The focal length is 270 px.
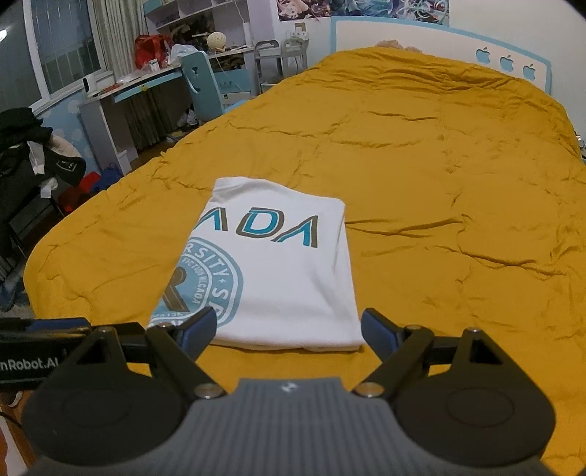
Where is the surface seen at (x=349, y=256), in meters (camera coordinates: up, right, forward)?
(-0.012, 0.083, 0.399)

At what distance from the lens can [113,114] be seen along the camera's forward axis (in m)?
1.85

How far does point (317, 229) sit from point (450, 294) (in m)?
0.23

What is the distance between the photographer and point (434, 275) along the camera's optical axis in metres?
0.36

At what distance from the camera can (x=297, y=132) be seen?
0.76m

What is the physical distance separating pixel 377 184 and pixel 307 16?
1.97 metres

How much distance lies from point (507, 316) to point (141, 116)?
9.792 feet

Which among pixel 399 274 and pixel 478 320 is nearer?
pixel 478 320

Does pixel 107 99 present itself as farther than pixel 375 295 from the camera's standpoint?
Yes

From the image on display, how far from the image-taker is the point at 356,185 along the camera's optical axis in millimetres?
534

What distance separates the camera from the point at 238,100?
1.79m

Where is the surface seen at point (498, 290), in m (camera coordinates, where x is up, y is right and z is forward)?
(-0.062, 0.304, 0.321)

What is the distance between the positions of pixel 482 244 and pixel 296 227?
0.32m

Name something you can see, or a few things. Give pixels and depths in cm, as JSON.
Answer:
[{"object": "headboard", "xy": [440, 40], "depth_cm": 120.2}]

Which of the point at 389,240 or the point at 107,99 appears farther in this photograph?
the point at 107,99

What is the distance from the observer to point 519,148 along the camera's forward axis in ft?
2.19

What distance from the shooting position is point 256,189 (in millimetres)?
526

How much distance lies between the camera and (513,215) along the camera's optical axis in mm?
427
